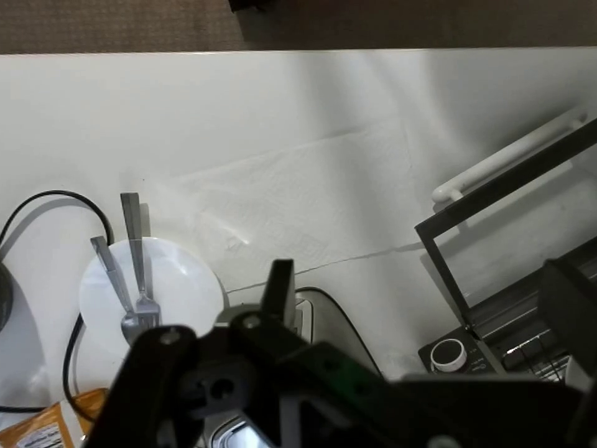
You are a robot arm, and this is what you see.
how far is it the spot at pixel (150, 204) to the spot at pixel (321, 61)
Give it in centimeters. Roughly is fine. Just the number. Answer: 26
Report the depth value at the spot at pixel (321, 61). Give it in centimeters. Roughly is fine. Just the number. Answer: 51
Which one is more in the foreground, the spot at pixel (150, 204) or the spot at pixel (325, 35)? Answer: spot at pixel (150, 204)
What is the depth value of the white plate @ (193, 293)? Give it in centimeters. Roughly is fine. Just the number. Answer: 58
how far the white plate @ (193, 293) from the spot at pixel (376, 127)
Give it in centimeters. Roughly is fine. Just the number. Answer: 30
